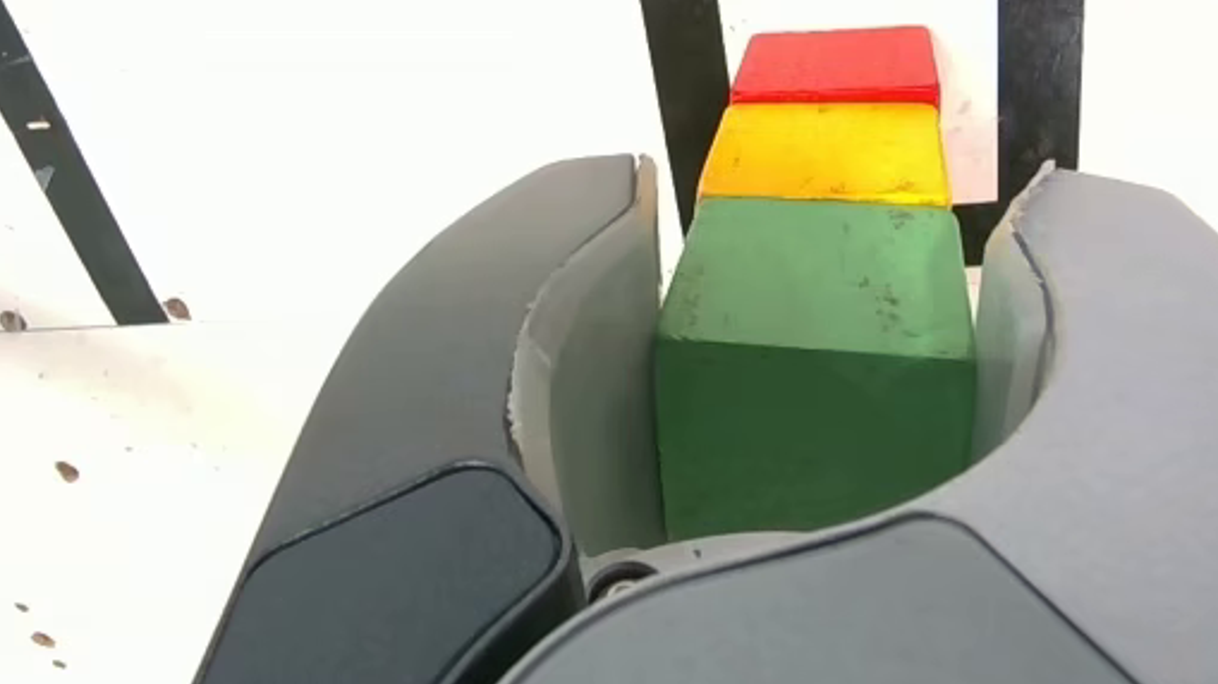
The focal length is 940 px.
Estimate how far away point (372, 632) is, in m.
0.06
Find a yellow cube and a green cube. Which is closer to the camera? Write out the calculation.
Yellow cube: at (821, 151), depth ≈ 16.0 cm
Green cube: at (817, 326), depth ≈ 11.8 cm
Comparison: 11.8 < 16.0
Closer: green cube
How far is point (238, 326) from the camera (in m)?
0.29
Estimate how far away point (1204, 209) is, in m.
0.22
